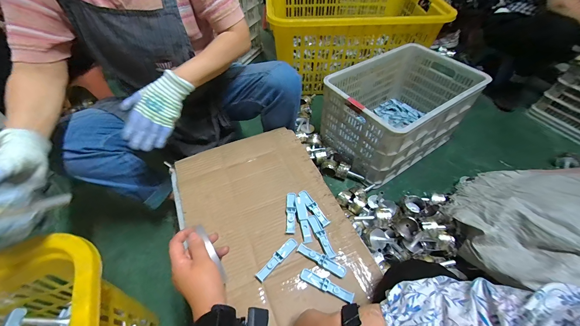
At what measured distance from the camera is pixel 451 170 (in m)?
1.018

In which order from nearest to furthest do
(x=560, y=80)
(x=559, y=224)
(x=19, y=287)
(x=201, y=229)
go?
(x=201, y=229) → (x=19, y=287) → (x=559, y=224) → (x=560, y=80)

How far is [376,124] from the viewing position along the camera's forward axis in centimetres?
75.8

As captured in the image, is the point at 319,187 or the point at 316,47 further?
the point at 316,47

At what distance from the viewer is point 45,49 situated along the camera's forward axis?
1.627 ft

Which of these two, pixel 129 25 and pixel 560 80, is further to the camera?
pixel 560 80

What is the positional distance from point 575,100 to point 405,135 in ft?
3.173

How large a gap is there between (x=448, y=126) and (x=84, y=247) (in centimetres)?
114.2

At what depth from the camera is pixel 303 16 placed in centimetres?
154.2

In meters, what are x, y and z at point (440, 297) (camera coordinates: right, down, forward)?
(0.187, 0.168, 0.304)

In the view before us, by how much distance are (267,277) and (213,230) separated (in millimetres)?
150

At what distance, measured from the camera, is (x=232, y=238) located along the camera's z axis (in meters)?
0.511

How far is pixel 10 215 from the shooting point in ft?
1.051

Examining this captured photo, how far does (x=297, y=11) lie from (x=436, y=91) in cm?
96.9

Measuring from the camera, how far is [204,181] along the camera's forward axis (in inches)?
23.87

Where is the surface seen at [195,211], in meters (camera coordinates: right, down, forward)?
(-0.215, 0.112, 0.558)

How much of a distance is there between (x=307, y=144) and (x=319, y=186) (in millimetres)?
474

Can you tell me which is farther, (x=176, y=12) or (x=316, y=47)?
(x=316, y=47)

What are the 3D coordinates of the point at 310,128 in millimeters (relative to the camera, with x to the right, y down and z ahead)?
(95, -158, 1108)

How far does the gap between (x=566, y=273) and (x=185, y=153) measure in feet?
3.299

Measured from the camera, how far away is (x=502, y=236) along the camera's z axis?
608 mm

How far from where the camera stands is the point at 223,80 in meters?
0.739

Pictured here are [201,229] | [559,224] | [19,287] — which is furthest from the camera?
[559,224]
